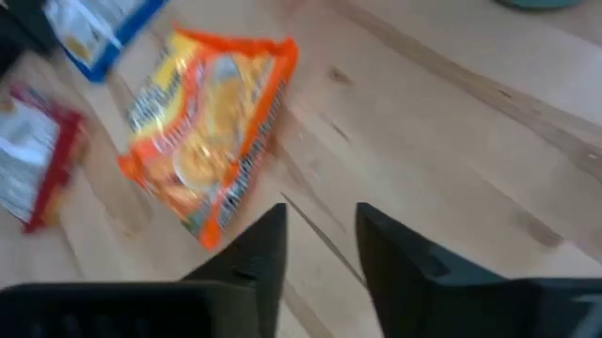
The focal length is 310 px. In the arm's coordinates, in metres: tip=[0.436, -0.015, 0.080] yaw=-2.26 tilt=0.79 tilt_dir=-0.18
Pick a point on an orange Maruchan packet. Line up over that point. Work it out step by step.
Orange Maruchan packet: pixel (201, 115)
Going straight down, the gripper lands at: (377, 238)
Gap right in the image ~ -0.100 m
Gap up in the image ~ 0.079 m
Image right, in the arm's axes = (cos(yaw), sin(yaw)) = (cos(-2.26), sin(-2.26)) = (-0.636, -0.772)
Image up, in the arm's axes = (-sin(yaw), cos(yaw)) = (0.772, -0.636)
Move = gap right * image right + gap up * image up = -0.100 * (-0.636, -0.772) + 0.079 * (0.772, -0.636) = (0.125, 0.027) m
Goal = tip + move = (0.436, -0.015) + (0.125, 0.027) = (0.561, 0.012) m
Distance to move = sqrt(0.125**2 + 0.027**2) = 0.128 m
Lined up before moving (within 0.02 m)? 0.128 >= 0.02, so no
